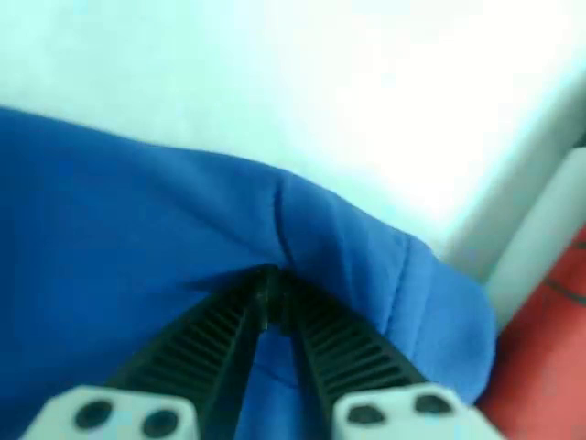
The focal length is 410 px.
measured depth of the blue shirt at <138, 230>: 11.2 cm.
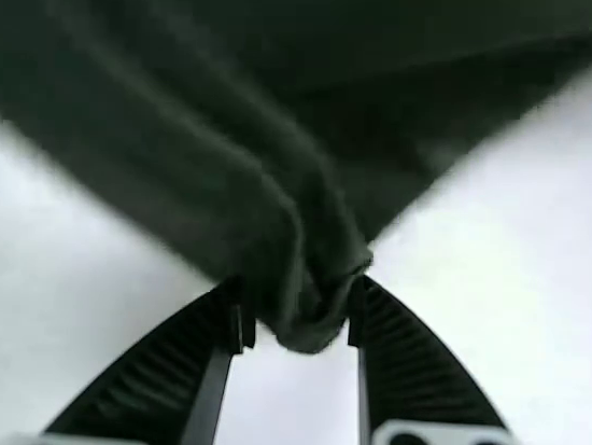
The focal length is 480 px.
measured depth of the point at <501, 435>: 7.9 cm.
